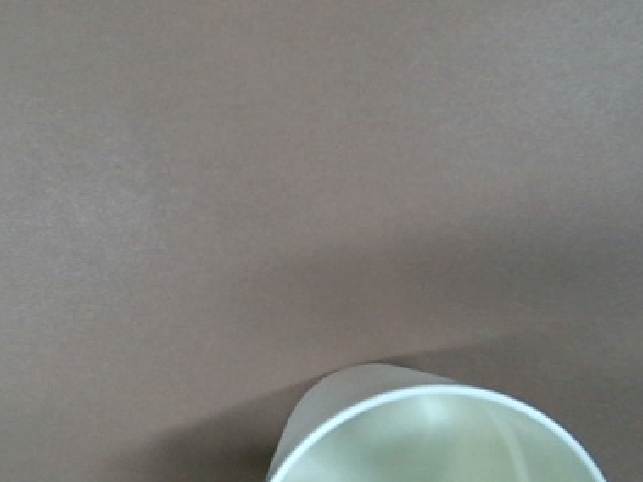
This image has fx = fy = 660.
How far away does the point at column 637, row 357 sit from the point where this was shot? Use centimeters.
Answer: About 21.9 centimeters.
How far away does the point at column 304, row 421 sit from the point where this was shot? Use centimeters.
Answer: About 15.2 centimeters.
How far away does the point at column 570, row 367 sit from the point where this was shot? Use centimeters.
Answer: About 21.7 centimeters.
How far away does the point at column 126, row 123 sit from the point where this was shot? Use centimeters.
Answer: About 20.6 centimeters.
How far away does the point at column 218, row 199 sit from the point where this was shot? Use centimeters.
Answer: About 20.8 centimeters.
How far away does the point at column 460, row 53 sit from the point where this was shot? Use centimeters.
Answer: About 21.5 centimeters.
